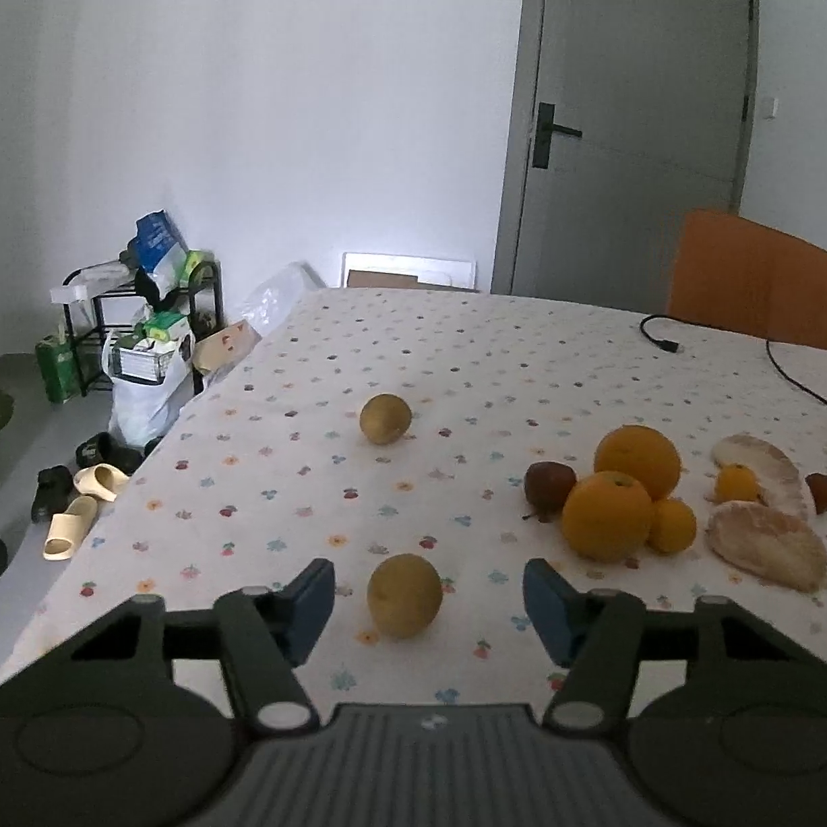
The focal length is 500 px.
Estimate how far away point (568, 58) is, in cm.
124.0
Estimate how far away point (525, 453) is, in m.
0.27
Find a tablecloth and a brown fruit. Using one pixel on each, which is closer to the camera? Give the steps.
Tablecloth: pixel (438, 364), depth: about 36.2 cm
Brown fruit: pixel (404, 595), depth: about 15.9 cm
Compare the depths: 15.9 < 36.2
Closer to the camera: brown fruit
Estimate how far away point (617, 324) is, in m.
0.50
